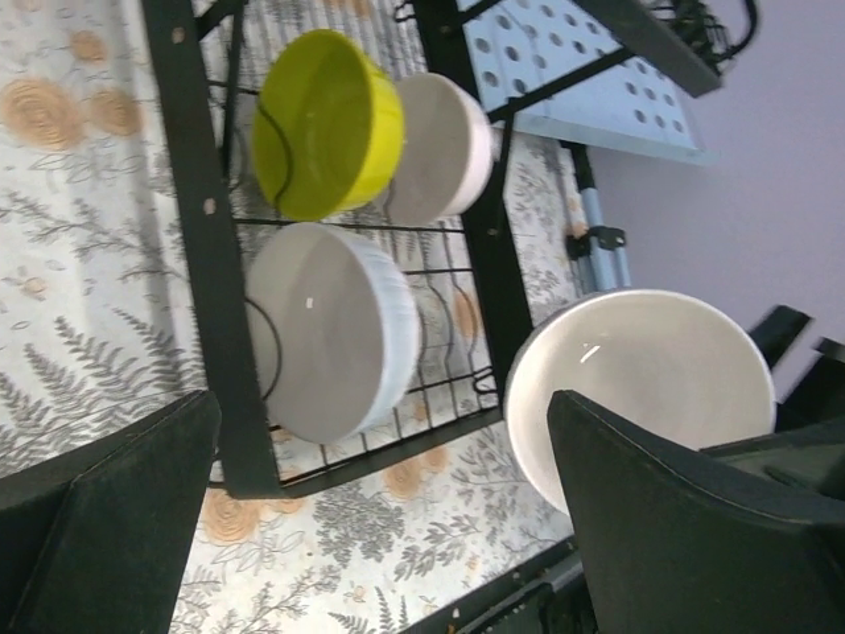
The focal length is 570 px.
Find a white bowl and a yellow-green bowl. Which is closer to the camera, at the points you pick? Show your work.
White bowl: at (328, 284), depth: about 31.2 cm
Yellow-green bowl: at (328, 126), depth: about 37.0 cm
Comparison: 31.2 < 37.0
Closer to the camera: white bowl
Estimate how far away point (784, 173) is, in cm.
74.2
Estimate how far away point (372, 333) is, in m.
0.277
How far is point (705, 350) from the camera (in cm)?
26.1
